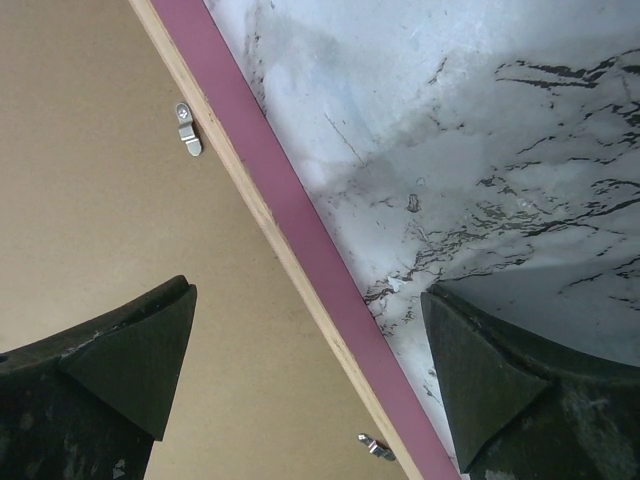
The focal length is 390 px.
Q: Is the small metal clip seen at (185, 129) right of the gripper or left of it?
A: Looks like left.
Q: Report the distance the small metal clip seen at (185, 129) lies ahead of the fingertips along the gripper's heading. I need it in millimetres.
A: Approximately 85 mm.
